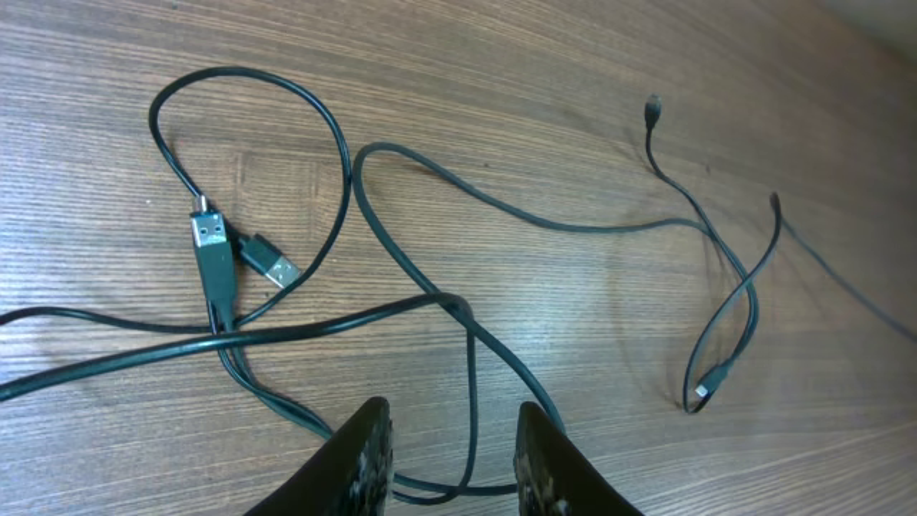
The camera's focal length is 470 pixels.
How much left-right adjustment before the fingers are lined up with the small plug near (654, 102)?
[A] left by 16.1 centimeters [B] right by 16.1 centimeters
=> B
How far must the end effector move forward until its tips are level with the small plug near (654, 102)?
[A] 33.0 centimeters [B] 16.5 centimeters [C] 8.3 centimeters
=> A
